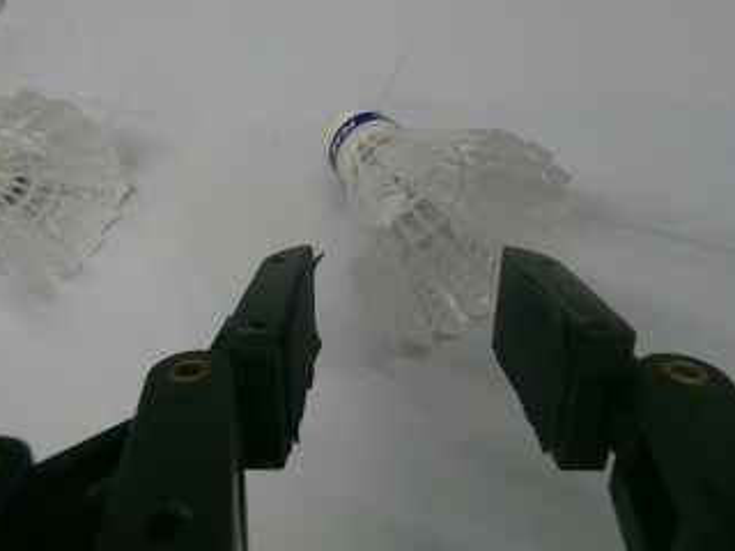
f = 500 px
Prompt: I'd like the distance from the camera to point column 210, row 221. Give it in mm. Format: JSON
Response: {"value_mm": 186}

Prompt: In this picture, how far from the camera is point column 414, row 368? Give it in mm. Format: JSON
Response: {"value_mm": 149}

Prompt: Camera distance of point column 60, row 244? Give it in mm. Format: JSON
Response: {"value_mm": 196}

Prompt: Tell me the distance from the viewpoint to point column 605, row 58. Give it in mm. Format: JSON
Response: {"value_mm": 178}

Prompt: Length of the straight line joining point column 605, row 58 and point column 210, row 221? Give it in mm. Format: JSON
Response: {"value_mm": 155}

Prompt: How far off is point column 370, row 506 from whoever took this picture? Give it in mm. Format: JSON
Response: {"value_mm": 137}

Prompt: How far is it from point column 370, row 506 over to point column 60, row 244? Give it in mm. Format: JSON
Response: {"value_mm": 155}

